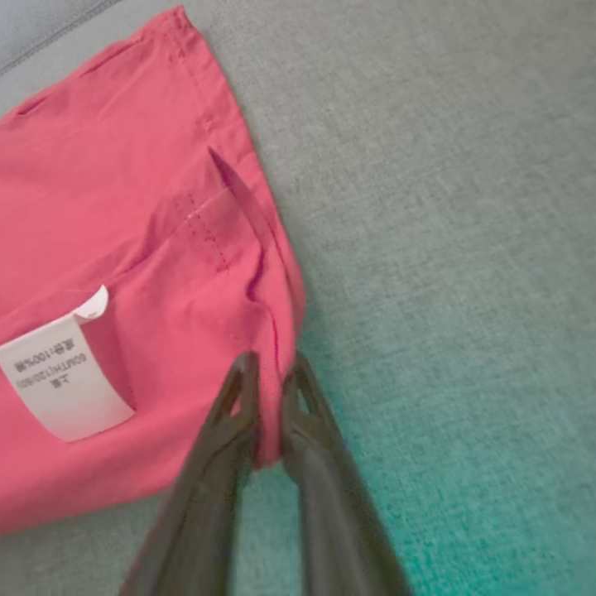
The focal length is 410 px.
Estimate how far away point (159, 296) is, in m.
0.136
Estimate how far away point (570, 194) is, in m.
0.118
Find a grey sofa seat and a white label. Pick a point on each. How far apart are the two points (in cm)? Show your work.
Grey sofa seat: at (526, 150), depth ≈ 12.8 cm
White label: at (48, 362), depth ≈ 11.1 cm
Gap across the image ≈ 15.7 cm
Depth gap = 12.8 - 11.1 = 1.7 cm
Straight-line distance = sqrt(gap across the image^2 + depth gap^2) = sqrt(15.7^2 + 1.7^2) = 15.8 cm
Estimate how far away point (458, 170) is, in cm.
13.2
